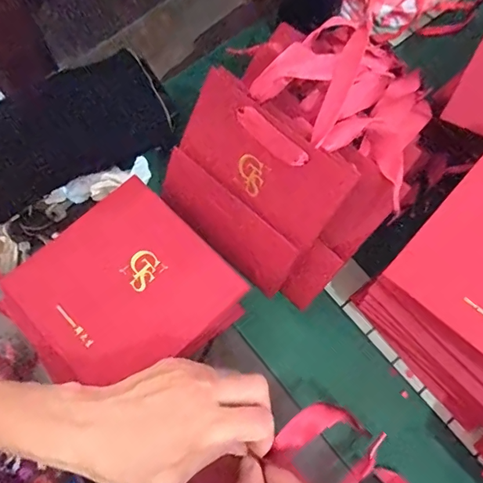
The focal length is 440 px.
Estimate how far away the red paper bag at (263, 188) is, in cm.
36.8
